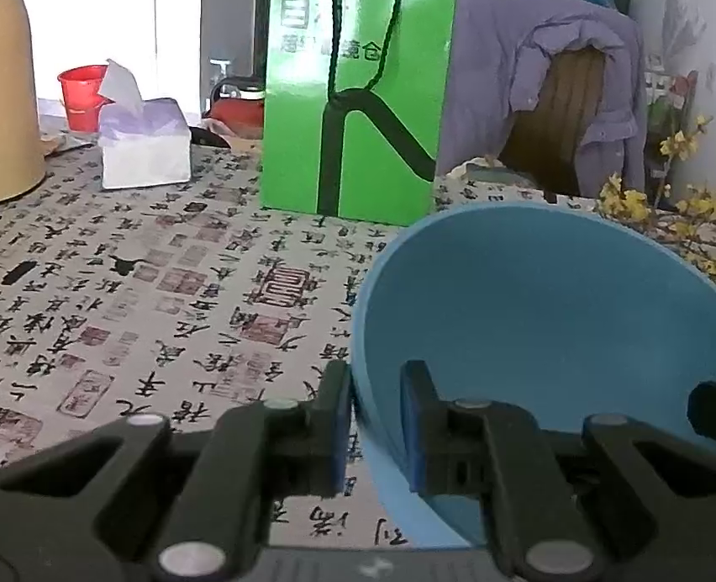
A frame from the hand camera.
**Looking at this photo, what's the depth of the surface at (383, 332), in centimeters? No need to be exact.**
about 20 centimeters

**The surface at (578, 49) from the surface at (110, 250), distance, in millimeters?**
about 1025 millimeters

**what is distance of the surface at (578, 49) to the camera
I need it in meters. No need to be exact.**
about 1.17 meters

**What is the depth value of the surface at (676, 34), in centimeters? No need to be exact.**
about 214 centimeters

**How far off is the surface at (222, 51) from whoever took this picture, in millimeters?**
about 3152 millimeters

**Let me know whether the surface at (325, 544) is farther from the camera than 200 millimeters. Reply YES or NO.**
YES

